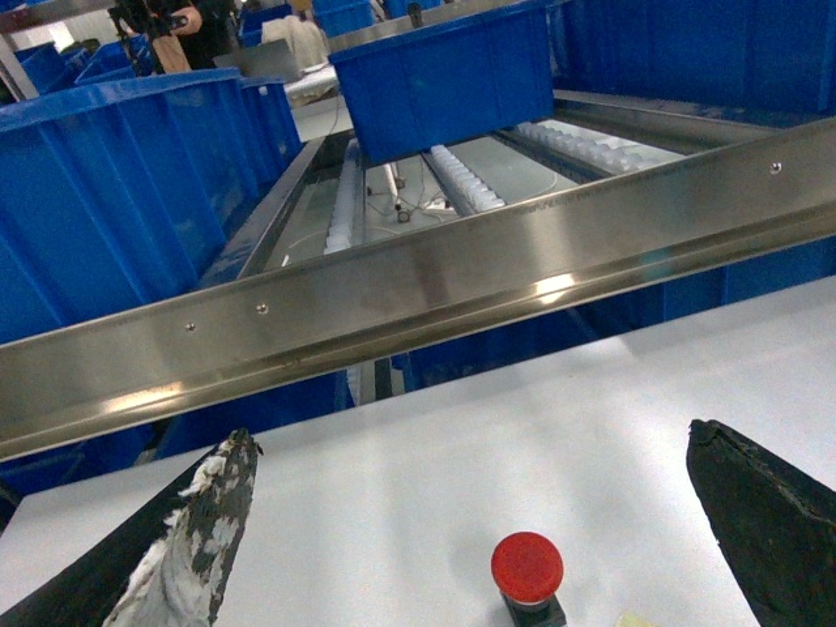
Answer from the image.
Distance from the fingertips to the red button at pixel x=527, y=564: 8.4 inches.
